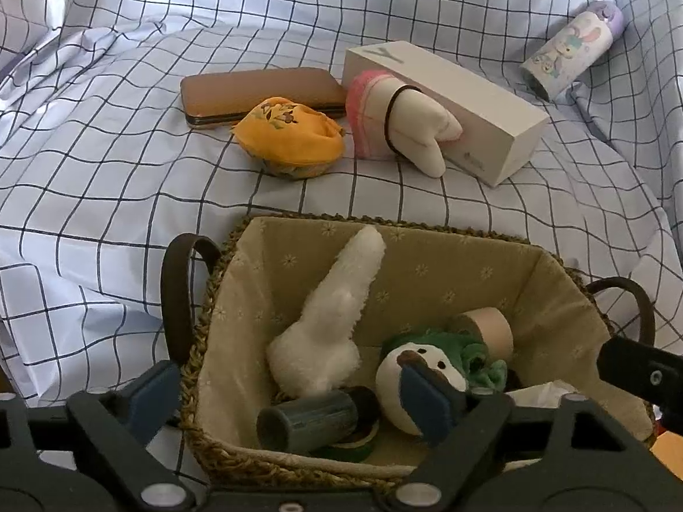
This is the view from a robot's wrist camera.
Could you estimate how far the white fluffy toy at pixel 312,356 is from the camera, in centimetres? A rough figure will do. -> 24 cm
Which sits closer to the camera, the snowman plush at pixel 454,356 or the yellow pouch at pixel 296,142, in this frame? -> The snowman plush
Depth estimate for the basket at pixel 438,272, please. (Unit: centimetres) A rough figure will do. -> 29 cm
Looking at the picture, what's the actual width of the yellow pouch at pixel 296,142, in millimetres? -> 65 mm
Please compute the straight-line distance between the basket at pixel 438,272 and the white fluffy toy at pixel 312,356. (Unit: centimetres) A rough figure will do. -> 11 cm
